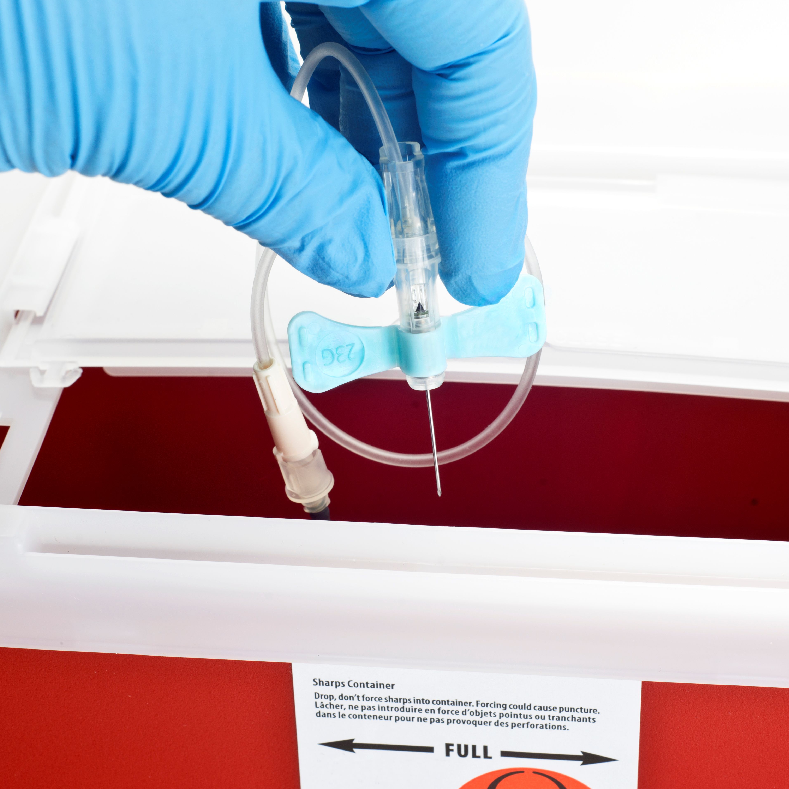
Question: I need to know which of the needle near (432, 438) and the spot at pixel (67, 632) is farther from the camera. Answer in a sentence.
Answer: Seen from the camera, of the needle near (432, 438) and the spot at pixel (67, 632) the further one is the needle near (432, 438).

Question: Which one is more in the foreground, the clear plastic tubing near (404, 316) or the spot at pixel (725, 134)? Answer in a sentence.
Answer: Out of the clear plastic tubing near (404, 316) and the spot at pixel (725, 134), closest to the camera is the clear plastic tubing near (404, 316).

Question: distance from camera to the white tubing adapter near (293, 441) (cm)? Answer in a sentence.
Answer: Along the camera's viewing axis, the white tubing adapter near (293, 441) is 30.8cm out.

Question: Looking at this photo, would you say the spot at pixel (618, 105) is nearer to the camera than the spot at pixel (217, 10)?
Answer: no

